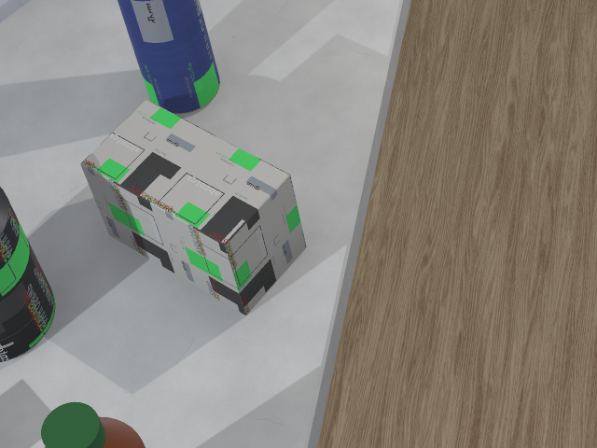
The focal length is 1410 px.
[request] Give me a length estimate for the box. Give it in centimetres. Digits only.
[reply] 14.5
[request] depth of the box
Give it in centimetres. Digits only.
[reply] 85.7
